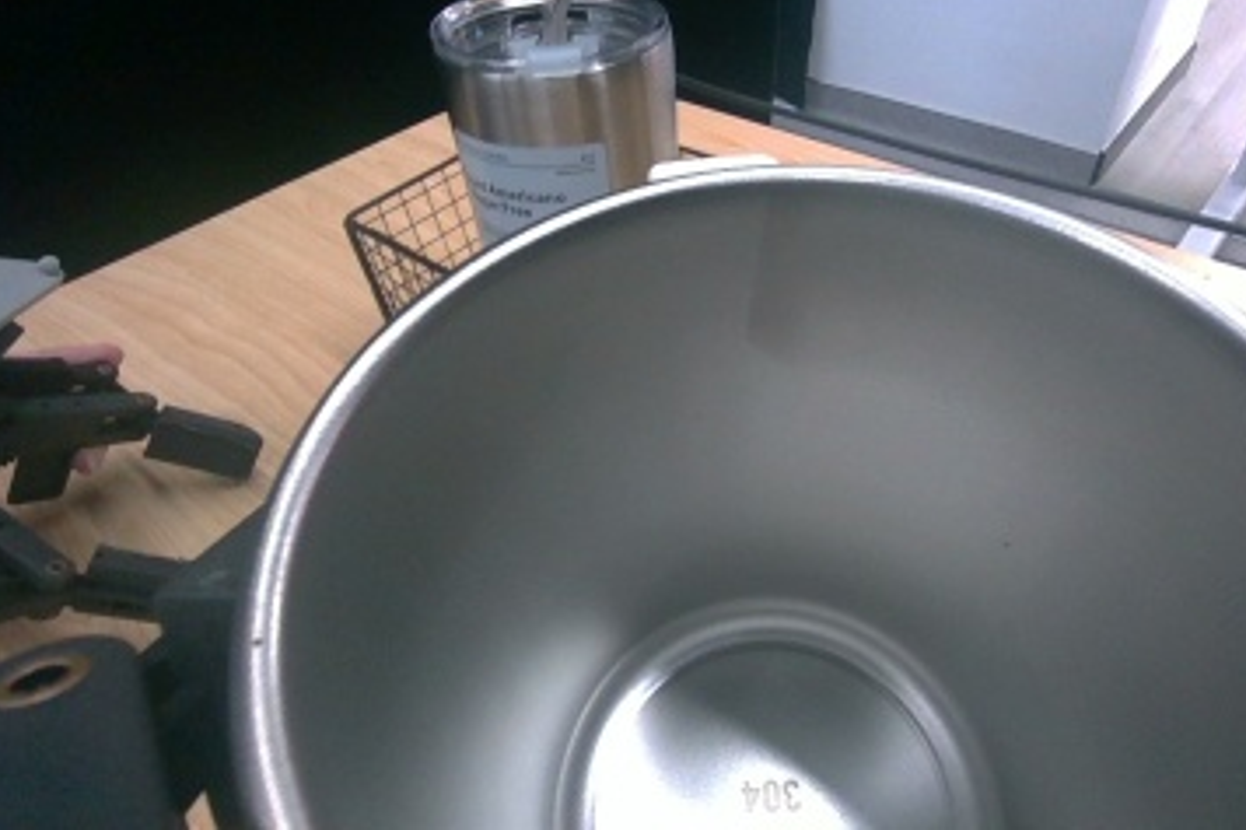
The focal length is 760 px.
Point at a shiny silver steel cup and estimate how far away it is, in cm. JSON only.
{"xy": [558, 103], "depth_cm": 25.6}
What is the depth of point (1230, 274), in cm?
43.2
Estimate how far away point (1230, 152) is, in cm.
187.4
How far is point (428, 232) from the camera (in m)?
0.488
